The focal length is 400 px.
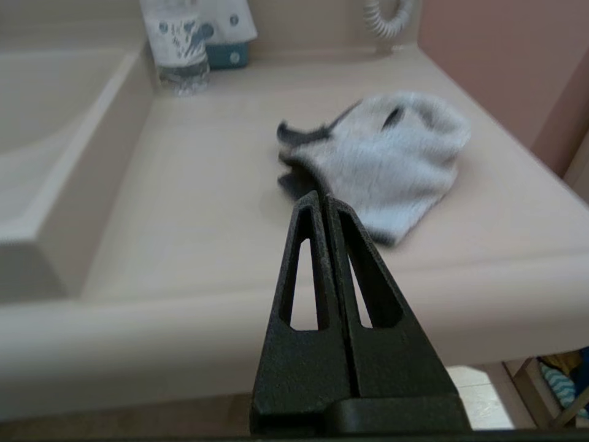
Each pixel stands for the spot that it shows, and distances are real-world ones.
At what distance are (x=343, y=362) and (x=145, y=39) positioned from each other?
20.21 inches

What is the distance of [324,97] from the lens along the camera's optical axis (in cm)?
47.0

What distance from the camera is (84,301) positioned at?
25.2cm

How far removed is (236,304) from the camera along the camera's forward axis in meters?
0.244

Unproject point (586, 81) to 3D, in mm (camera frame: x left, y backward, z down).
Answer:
(-531, -710, -253)

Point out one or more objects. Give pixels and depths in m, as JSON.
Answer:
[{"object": "towel", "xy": [386, 153], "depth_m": 0.283}]

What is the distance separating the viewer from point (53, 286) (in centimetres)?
24.3

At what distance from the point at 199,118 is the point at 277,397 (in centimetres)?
41.2

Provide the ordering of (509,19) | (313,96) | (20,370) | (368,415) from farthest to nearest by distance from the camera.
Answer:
(509,19)
(313,96)
(20,370)
(368,415)

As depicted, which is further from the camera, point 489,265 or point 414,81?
point 414,81

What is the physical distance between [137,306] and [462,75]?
649 mm

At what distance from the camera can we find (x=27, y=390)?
0.787ft

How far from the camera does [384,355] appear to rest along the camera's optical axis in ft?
0.248

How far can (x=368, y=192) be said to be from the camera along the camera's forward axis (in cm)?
28.4

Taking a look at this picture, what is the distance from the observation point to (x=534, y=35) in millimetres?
637

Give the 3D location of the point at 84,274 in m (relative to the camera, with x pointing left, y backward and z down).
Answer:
(0.142, -0.267, 0.036)

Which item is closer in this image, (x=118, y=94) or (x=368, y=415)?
(x=368, y=415)

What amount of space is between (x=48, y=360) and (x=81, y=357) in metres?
0.019
